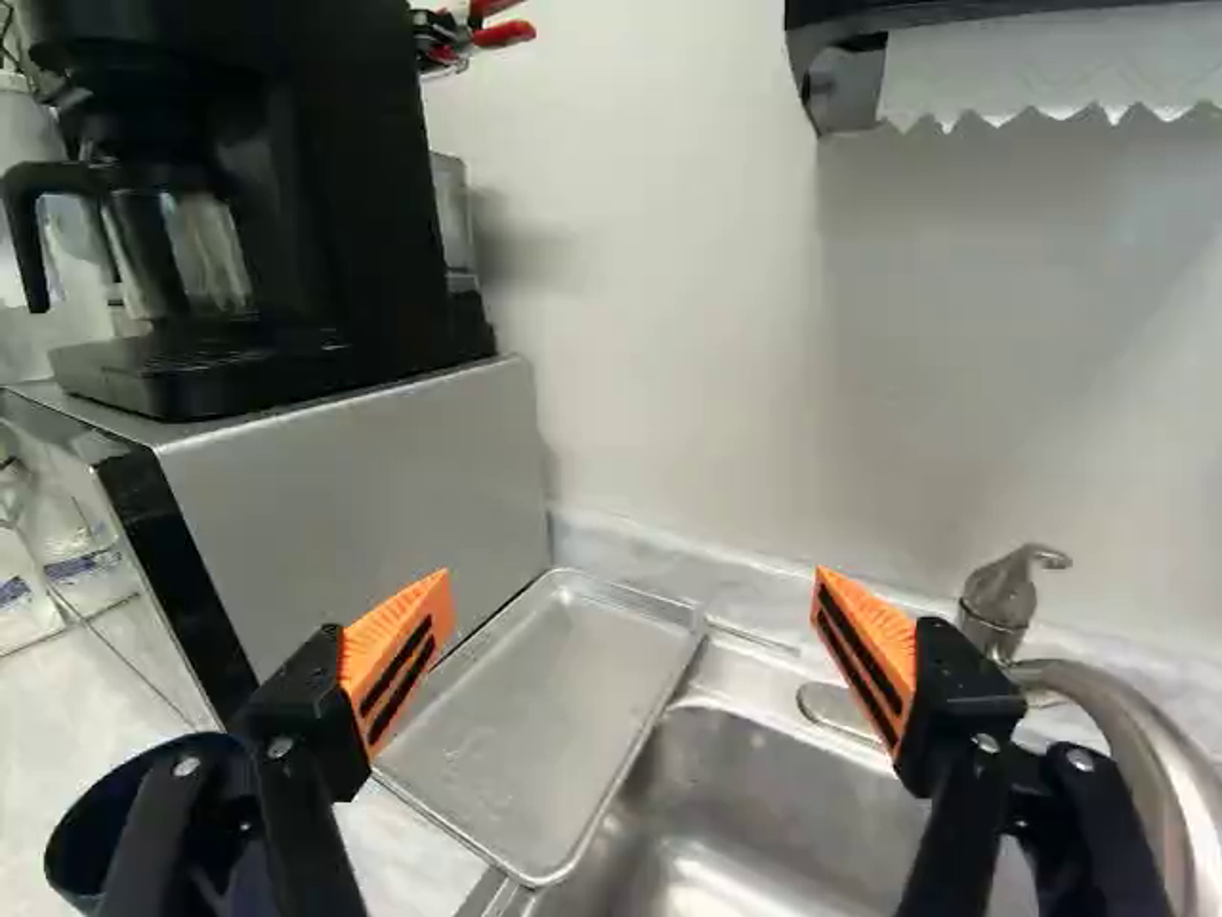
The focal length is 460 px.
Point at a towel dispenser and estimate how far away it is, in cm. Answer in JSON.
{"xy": [1030, 67], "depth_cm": 20.0}
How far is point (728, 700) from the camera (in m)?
0.489
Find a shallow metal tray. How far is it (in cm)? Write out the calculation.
Pixel: (554, 717)
Edge pixels: (460, 840), (610, 589)
Apparent span = √((610 − 460)² + (840 − 589)²) = 292 px
Real span ≈ 32.4 cm
Distance from the camera = focal length × real span ÷ apparent span = 460 × 32.4 ÷ 292 = 51.0 cm
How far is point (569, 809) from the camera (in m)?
0.381
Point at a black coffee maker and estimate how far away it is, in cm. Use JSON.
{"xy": [210, 211], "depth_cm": 38.3}
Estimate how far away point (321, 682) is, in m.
0.113
